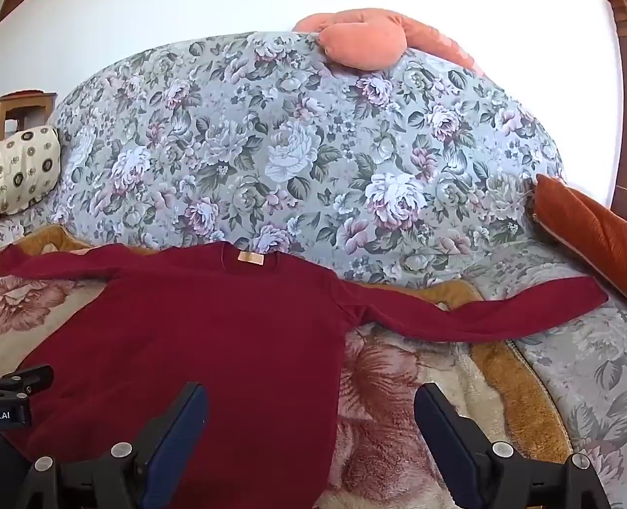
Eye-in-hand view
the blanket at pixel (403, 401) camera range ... 256mm
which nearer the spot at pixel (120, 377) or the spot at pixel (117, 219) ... the spot at pixel (120, 377)
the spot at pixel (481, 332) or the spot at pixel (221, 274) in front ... the spot at pixel (481, 332)
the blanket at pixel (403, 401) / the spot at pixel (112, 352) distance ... 298mm
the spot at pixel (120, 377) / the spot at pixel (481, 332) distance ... 410mm
